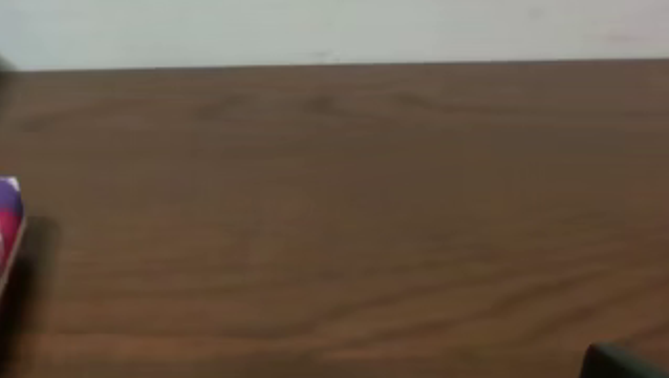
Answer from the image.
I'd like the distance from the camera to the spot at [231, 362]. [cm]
31.6
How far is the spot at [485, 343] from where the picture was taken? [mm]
344
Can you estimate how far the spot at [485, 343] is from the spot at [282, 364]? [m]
0.099
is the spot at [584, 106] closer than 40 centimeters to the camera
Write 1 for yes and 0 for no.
0
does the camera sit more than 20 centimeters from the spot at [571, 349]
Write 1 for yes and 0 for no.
1
